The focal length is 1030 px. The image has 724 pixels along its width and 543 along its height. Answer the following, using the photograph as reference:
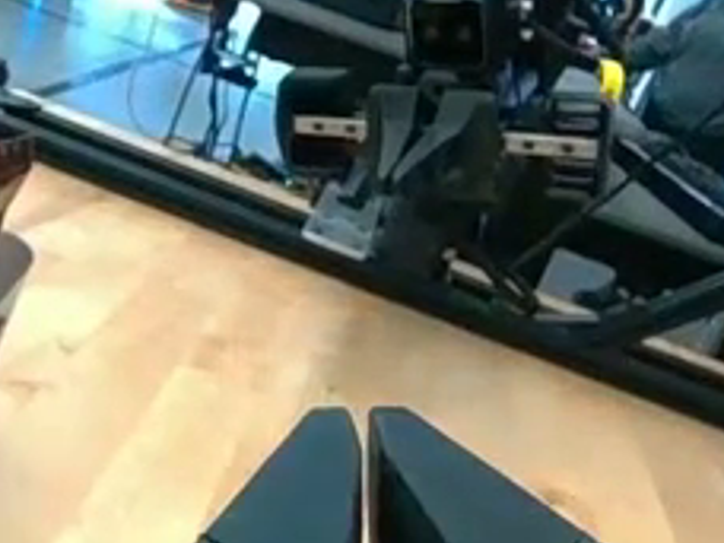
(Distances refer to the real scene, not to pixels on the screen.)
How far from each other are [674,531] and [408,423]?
51.7cm

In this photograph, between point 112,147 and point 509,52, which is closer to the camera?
point 509,52

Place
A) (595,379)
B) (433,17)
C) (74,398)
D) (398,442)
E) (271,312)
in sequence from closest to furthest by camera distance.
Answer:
(398,442), (74,398), (433,17), (271,312), (595,379)

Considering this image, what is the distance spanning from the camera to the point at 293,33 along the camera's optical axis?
1.087 metres

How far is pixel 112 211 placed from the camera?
712mm

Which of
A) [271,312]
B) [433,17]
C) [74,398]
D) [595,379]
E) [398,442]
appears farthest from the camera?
[595,379]

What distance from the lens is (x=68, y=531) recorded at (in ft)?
1.209

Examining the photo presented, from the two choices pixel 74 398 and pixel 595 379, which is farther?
pixel 595 379

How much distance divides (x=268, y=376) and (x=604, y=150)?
8.42 inches

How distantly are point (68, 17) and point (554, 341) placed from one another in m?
4.400

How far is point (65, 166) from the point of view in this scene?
0.758 m

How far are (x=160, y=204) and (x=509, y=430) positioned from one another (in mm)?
310

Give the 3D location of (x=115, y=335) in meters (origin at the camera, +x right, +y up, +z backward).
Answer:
(-0.130, -0.033, -0.531)

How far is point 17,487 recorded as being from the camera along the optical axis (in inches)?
14.99

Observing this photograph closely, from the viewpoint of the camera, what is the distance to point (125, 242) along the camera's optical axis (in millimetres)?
660

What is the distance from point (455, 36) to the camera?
0.568 meters

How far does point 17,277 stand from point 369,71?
2.438 feet

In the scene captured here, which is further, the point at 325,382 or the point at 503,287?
the point at 503,287

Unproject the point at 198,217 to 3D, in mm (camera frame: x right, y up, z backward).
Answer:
(-123, 40, -757)

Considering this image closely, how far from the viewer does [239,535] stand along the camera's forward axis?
7.4 centimetres

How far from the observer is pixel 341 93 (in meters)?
0.595

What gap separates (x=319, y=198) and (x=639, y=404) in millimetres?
312

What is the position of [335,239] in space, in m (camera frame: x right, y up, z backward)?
(-0.022, 0.023, -0.767)
